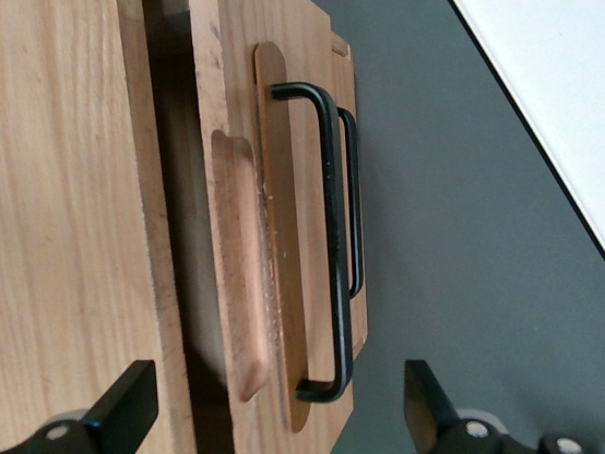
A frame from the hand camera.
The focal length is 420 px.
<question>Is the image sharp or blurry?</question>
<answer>The image is fairly sharp, with the wood grain visible.</answer>
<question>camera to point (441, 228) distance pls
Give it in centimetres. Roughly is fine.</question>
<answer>46</answer>
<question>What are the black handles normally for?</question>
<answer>Pulling something open or shut</answer>
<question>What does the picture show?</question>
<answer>Two black gripper fingers are near light wooden furniture with black bar handles, with a grey surface and a white area to the right.</answer>
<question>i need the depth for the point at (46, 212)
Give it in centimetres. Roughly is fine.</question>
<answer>22</answer>
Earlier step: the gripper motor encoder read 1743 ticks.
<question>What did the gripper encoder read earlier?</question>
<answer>The gripper motor encoder read 1743 ticks.</answer>
